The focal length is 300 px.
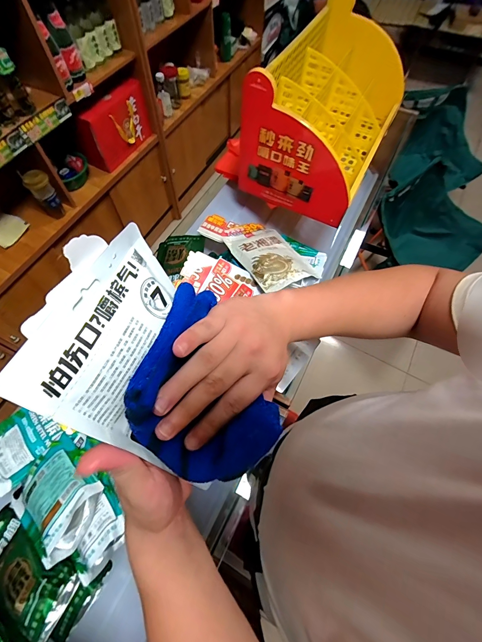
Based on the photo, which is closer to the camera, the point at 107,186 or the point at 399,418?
the point at 399,418

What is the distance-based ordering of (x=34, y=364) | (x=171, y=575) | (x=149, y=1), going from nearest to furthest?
(x=34, y=364), (x=171, y=575), (x=149, y=1)

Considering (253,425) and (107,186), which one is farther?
(107,186)

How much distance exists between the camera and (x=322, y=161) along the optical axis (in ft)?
2.318

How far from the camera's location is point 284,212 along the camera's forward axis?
1011 millimetres

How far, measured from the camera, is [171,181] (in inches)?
70.11

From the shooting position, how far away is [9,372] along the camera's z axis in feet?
0.527

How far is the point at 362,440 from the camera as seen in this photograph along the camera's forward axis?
0.329 meters

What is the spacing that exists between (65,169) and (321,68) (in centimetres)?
110.6

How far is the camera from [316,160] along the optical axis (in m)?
0.709

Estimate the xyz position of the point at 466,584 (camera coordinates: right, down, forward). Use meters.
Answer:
(0.138, 0.161, 0.199)

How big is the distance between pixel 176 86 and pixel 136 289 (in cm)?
177.9

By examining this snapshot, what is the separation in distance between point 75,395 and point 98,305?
5.9 cm

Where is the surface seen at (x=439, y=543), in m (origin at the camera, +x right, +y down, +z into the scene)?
(0.137, 0.154, 0.223)

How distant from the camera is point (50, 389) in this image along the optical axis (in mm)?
173

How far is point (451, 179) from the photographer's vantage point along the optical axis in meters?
1.952

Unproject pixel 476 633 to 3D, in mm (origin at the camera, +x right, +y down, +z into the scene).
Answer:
(131, 174, 183)

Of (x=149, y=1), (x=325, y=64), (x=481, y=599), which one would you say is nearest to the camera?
(x=481, y=599)

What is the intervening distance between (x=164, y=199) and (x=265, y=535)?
1816 mm

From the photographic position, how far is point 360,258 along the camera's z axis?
5.644 ft

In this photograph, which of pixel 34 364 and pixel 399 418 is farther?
pixel 399 418

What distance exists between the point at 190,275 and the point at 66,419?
53.3 centimetres

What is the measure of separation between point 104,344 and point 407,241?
1.873m
